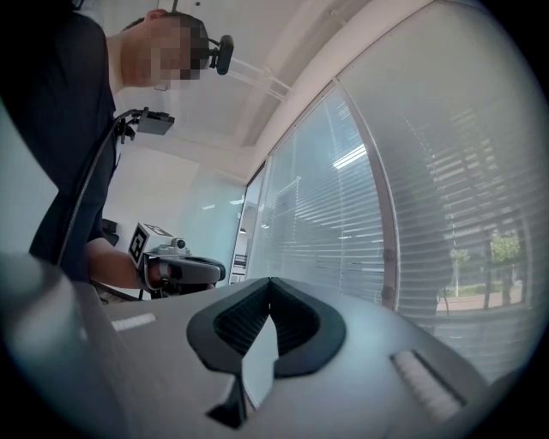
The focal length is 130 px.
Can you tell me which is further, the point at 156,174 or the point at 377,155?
the point at 156,174

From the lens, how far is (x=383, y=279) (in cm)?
24.8

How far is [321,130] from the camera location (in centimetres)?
69.8

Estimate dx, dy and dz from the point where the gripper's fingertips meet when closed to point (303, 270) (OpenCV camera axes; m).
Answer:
(0.148, 0.204, 0.458)

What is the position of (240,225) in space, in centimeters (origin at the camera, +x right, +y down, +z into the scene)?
(-51.5, 15.9, 203.9)

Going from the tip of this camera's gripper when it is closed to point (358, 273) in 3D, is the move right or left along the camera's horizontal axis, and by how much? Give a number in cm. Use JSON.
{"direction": "right", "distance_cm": 27.1}

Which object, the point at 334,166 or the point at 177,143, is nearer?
the point at 334,166

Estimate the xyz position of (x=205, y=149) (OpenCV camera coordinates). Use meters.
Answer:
(-1.309, -1.278, 2.202)

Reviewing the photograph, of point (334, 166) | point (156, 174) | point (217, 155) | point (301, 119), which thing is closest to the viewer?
point (334, 166)

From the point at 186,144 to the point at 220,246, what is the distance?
203.5 cm

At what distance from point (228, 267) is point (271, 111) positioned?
267.1 centimetres

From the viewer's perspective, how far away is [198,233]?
5.512 feet

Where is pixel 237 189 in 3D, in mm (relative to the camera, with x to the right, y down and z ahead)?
(-598, -440, 2115)

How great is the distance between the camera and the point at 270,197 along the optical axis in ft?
3.706

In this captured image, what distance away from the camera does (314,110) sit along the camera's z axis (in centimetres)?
81.9

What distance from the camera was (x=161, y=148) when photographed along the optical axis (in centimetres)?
177.3

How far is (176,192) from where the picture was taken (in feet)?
5.252

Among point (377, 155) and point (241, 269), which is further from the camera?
point (241, 269)

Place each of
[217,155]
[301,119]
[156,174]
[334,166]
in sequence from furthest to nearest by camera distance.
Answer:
[217,155] → [156,174] → [301,119] → [334,166]

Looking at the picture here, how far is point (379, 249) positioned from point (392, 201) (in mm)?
143

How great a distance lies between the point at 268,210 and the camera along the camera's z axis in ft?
3.637

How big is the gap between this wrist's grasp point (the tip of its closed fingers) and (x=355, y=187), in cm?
47.7

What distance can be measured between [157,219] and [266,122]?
2.397m

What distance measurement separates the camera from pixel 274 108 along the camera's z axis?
1.848 meters

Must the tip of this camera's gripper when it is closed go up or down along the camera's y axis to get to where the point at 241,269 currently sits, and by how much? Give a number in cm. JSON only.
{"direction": "down", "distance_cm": 79.9}

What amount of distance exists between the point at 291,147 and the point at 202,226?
1.552 metres

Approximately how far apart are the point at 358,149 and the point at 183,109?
115.75 inches
